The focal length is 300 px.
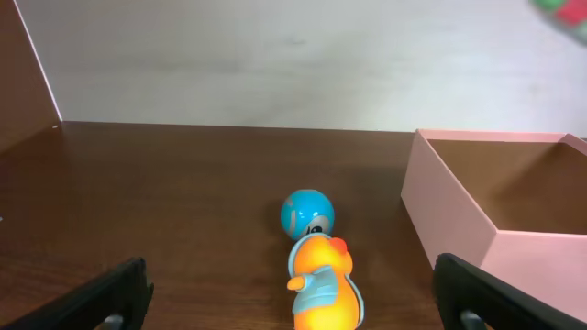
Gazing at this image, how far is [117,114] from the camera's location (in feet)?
2.137

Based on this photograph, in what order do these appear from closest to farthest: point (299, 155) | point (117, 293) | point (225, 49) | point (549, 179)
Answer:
point (117, 293), point (549, 179), point (299, 155), point (225, 49)

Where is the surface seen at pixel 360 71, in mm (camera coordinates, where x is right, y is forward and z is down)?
(128, 571, -180)

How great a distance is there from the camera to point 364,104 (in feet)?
1.977

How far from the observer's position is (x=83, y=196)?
0.419 meters

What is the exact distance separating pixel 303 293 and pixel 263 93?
452mm

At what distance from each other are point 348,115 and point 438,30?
0.714ft

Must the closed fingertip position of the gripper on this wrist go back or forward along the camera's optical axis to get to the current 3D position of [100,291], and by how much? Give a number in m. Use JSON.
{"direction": "back", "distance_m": 0.024}

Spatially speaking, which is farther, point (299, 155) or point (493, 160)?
point (299, 155)

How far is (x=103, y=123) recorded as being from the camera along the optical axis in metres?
0.657

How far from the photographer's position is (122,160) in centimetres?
50.9

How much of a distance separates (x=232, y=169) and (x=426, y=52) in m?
0.410

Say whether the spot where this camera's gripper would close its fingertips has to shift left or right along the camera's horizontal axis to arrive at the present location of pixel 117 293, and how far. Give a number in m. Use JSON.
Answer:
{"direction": "left", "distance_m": 0.046}

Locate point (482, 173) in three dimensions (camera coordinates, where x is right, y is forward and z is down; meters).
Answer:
(0.253, 0.397, 0.011)

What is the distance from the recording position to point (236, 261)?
0.320m

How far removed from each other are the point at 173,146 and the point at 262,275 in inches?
13.90

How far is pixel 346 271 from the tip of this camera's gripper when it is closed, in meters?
0.182

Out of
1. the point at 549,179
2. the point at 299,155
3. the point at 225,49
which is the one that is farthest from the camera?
the point at 225,49

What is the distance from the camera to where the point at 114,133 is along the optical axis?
0.607 m

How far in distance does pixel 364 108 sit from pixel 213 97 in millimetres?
312

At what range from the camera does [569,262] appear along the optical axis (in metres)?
0.218

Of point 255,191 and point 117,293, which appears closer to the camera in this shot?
point 117,293

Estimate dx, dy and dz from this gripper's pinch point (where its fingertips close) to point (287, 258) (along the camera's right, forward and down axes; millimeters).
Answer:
(-6, 230, 67)

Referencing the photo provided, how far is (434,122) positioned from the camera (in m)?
0.611

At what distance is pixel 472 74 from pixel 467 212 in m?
0.425

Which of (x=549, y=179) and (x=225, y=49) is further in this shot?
(x=225, y=49)

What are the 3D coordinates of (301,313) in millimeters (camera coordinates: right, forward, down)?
(5, 227, 113)
